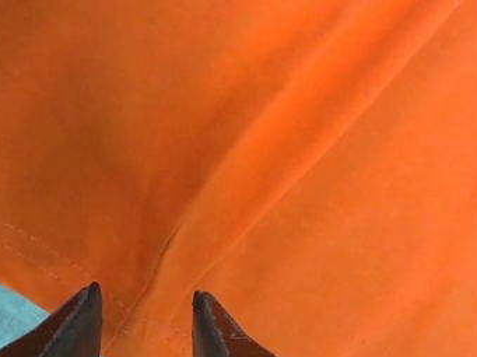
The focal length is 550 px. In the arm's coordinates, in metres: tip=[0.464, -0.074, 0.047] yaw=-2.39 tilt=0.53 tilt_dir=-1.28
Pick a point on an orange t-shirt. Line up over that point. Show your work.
Orange t-shirt: at (281, 109)
Where the gripper would land: (126, 258)
Error right in the picture ≈ 0.049 m
Error up in the picture ≈ 0.046 m
Picture right, in the arm's axes = (cos(yaw), sin(yaw)) = (cos(-2.39), sin(-2.39)) = (-0.731, -0.683)
Picture up, in the arm's axes = (-sin(yaw), cos(yaw)) = (0.683, -0.731)
Move = error right × picture right + error up × picture up = 0.049 × (-0.731, -0.683) + 0.046 × (0.683, -0.731) = (-0.004, -0.067) m
Goal = tip + move = (0.464, -0.074) + (-0.004, -0.067) = (0.460, -0.141) m
Length of the move = √((-0.004)² + (-0.067)²) = 0.067 m
Lined up before the move (within 0.02 m)? 0.067 ≥ 0.02, so no
